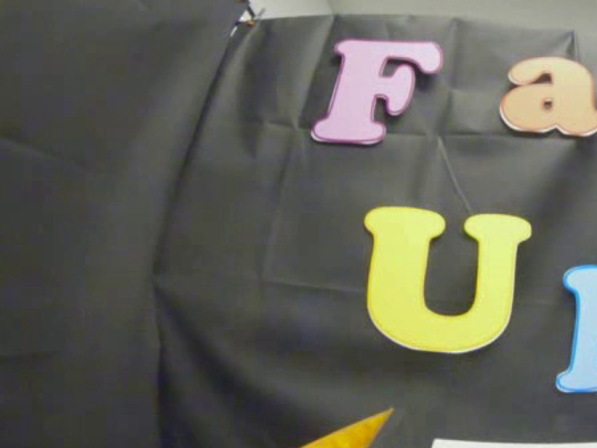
depth at the spot at pixel (520, 250):
797 mm
camera-to-spot at pixel (302, 197) distance:
977 mm
excess range of the spot at pixel (557, 40) relative to the spot at pixel (455, 329):
175 mm
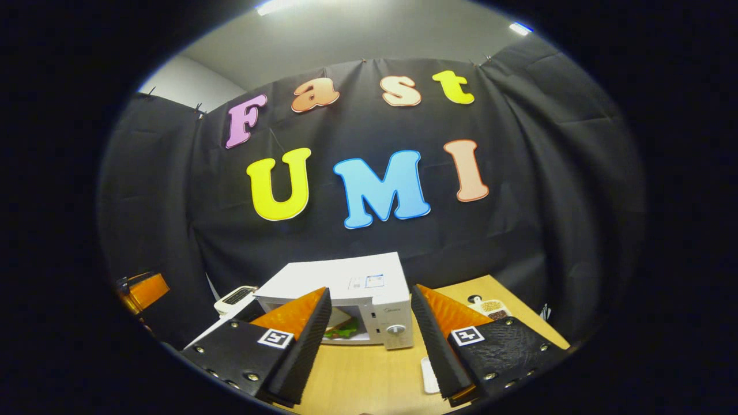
depth at the spot at pixel (324, 272):
505 mm
camera-to-spot at pixel (411, 245) distance:
689 mm
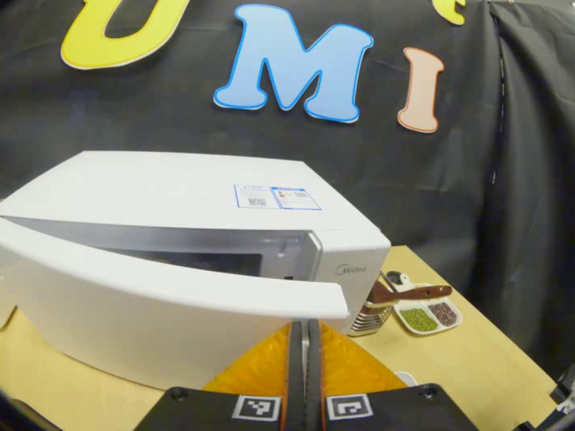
depth at the spot at pixel (321, 141):
619 mm
camera-to-spot at pixel (135, 107) distance:
442 mm
